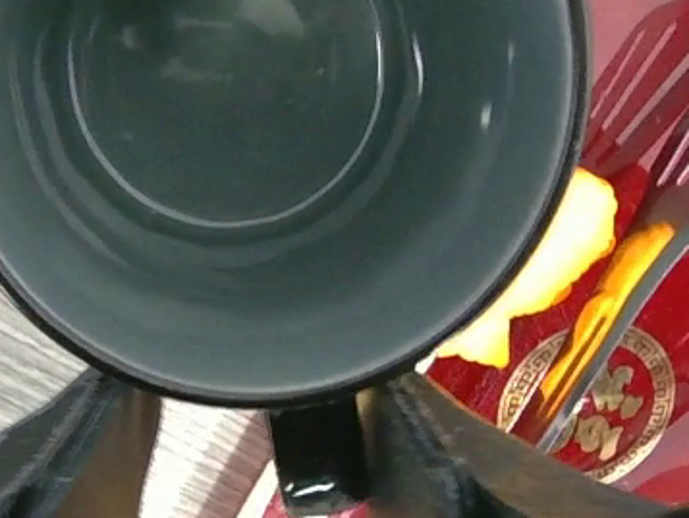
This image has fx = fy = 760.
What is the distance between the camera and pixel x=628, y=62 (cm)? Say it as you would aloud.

Twenty centimetres.

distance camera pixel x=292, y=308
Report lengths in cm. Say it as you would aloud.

Twelve centimetres.

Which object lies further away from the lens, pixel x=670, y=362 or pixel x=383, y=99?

Pixel x=670, y=362.

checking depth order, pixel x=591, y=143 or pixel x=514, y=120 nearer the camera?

Pixel x=514, y=120.

